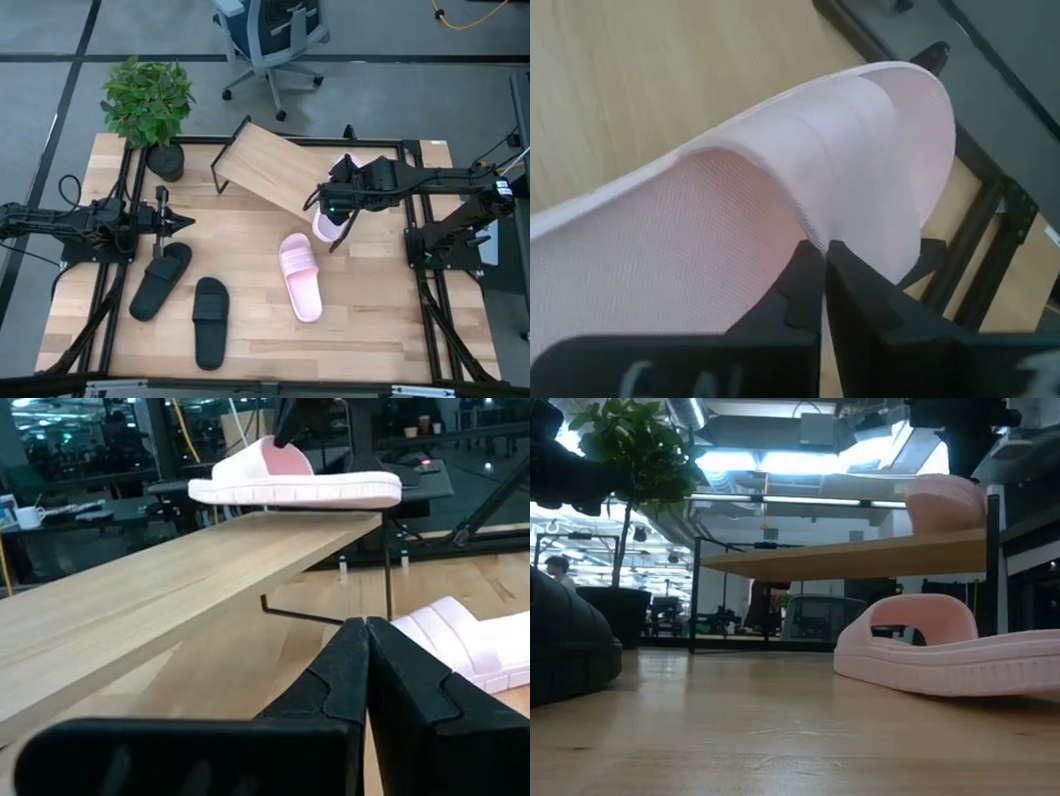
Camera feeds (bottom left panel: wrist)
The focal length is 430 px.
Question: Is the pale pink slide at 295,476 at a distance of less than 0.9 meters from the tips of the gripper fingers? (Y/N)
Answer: Y

